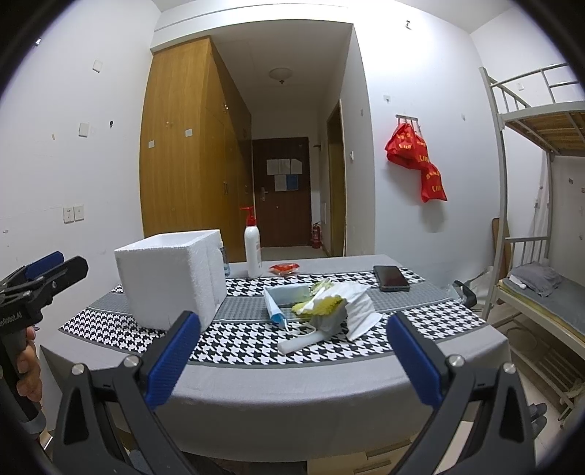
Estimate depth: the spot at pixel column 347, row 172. Around 211.4 centimeters.
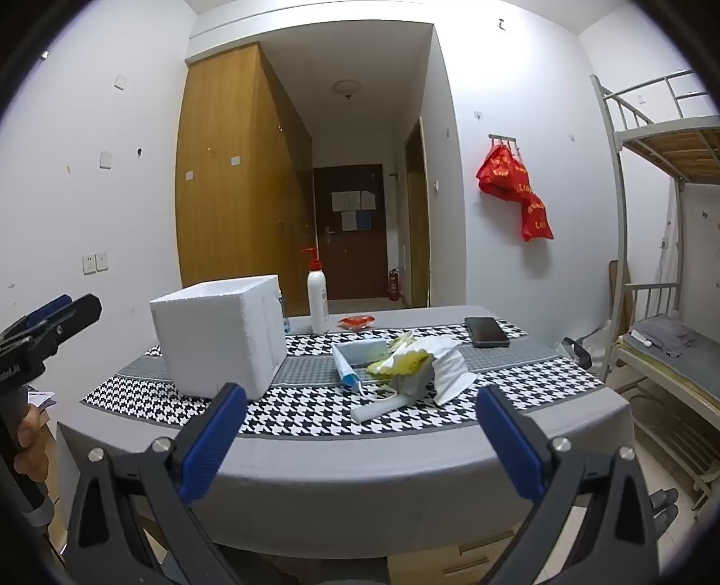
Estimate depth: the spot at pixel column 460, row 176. Around 143.1 centimeters.
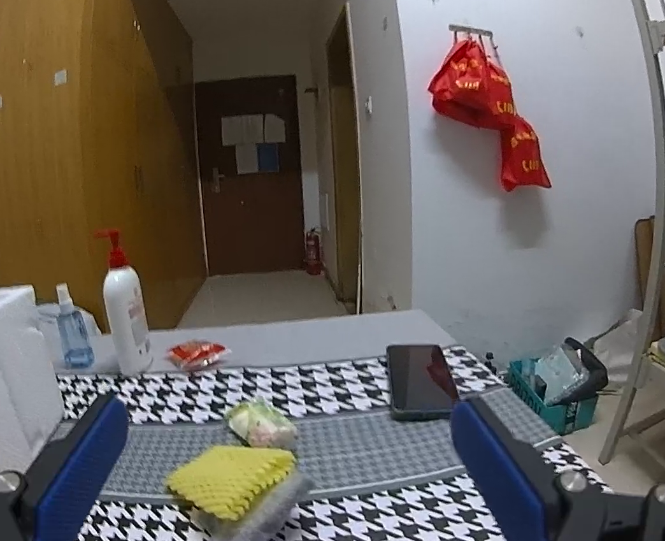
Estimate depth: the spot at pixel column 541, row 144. Around 144.0 centimeters.
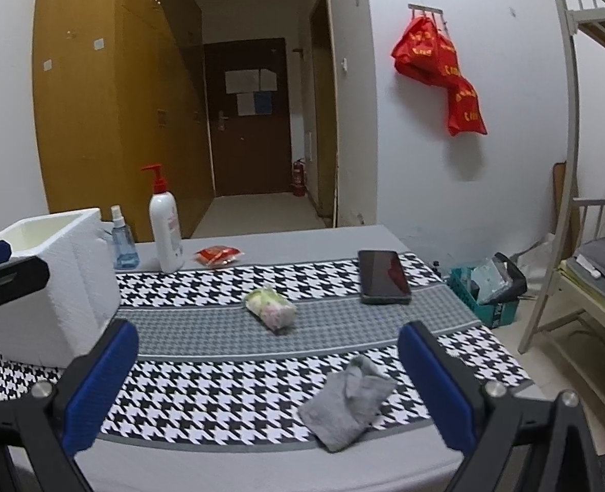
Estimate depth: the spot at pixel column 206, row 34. Around 318.6 centimeters.
